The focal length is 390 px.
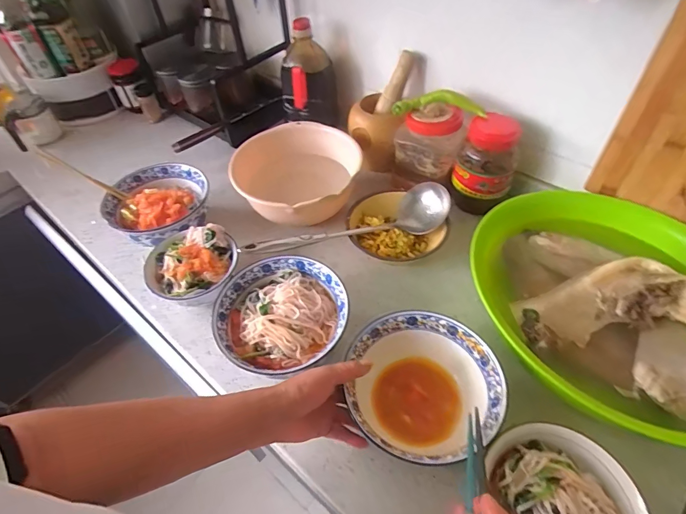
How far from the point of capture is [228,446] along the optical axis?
1.207 feet

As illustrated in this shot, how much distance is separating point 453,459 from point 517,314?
20.4 cm

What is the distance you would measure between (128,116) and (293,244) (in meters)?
0.672

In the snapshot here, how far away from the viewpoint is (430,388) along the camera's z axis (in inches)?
19.28

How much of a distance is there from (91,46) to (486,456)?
1.064m

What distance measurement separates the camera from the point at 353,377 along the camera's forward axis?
0.432 m

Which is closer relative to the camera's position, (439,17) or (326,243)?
(326,243)

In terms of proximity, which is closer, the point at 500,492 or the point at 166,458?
the point at 166,458

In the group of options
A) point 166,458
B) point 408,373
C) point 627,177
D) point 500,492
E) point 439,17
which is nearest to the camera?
point 166,458

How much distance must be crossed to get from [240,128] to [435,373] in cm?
69.1

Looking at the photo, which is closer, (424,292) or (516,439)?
(516,439)

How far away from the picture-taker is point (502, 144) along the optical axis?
2.004ft

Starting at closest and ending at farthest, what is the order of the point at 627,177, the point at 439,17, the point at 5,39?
the point at 627,177, the point at 5,39, the point at 439,17

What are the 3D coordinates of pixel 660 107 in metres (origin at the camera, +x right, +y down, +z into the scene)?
(0.385, -0.182, 0.488)

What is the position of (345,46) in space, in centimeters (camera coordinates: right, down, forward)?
(0.3, -41.1, 76.9)

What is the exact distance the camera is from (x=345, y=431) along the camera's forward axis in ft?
1.531

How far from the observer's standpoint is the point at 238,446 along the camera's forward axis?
0.374 meters

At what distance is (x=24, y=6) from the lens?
0.788m

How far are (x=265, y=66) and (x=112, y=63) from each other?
0.364 m

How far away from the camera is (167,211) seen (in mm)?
629

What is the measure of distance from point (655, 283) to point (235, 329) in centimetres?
52.9

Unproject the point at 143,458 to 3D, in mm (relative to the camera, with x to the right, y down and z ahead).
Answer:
(-165, 166, 322)

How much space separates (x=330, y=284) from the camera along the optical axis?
53.6cm
